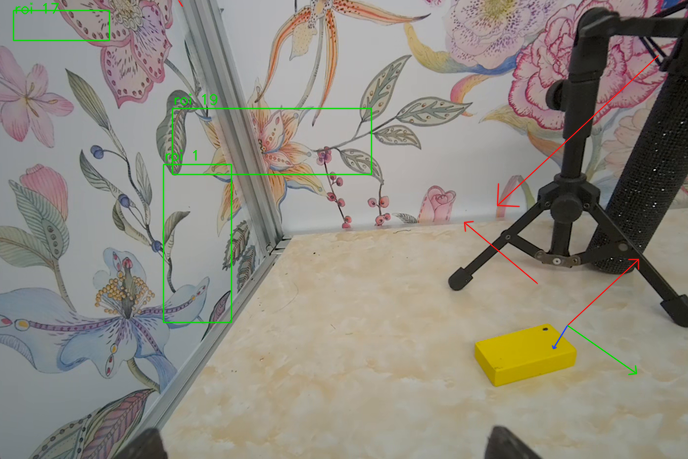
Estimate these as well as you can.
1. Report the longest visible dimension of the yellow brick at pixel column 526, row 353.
66mm.
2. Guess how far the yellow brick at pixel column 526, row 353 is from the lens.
240mm.
